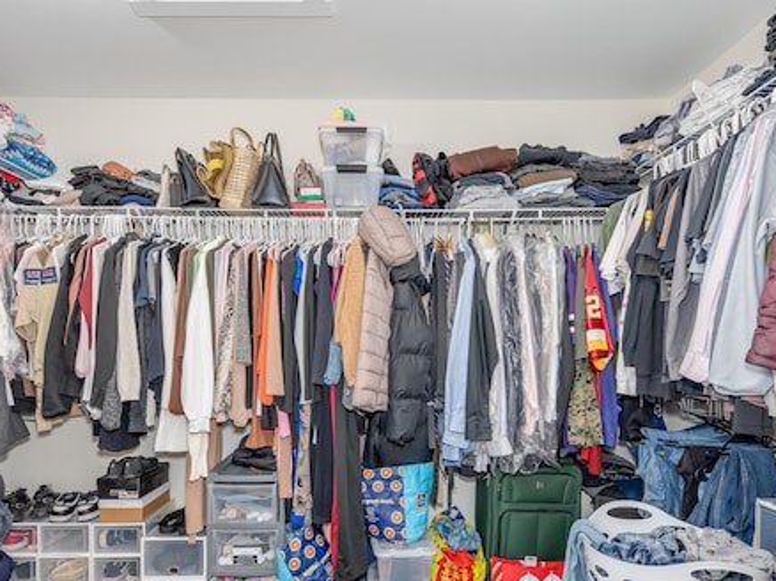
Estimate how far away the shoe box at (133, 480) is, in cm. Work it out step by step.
Edges: (96, 480), (169, 479)
Actual size parallel to the image plane ≈ 34.1 cm
Size in the image = sqrt((169 - 96)^2 + (480 - 479)^2) = 73 px
Focal length ≈ 480 px
Depth = focal length * actual size / size in the image = 480 * 34.1 / 73 = 224.2 cm
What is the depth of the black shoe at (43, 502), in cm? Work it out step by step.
Edges: (48, 485), (36, 520)
Actual size parallel to the image plane ≈ 18.1 cm
Size in the image = sqrt((48 - 36)^2 + (520 - 485)^2) = 37 px
Depth = focal length * actual size / size in the image = 480 * 18.1 / 37 = 234.8 cm
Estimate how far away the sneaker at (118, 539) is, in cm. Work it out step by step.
Edges: (97, 537), (139, 538)
Actual size parallel to the image plane ≈ 20.3 cm
Size in the image = sqrt((139 - 97)^2 + (538 - 537)^2) = 42 px
Depth = focal length * actual size / size in the image = 480 * 20.3 / 42 = 232.0 cm
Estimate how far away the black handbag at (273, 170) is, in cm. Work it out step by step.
Edges: (271, 132), (270, 209)
Actual size parallel to the image plane ≈ 37.1 cm
Size in the image = sqrt((271 - 270)^2 + (209 - 132)^2) = 77 px
Depth = focal length * actual size / size in the image = 480 * 37.1 / 77 = 231.3 cm
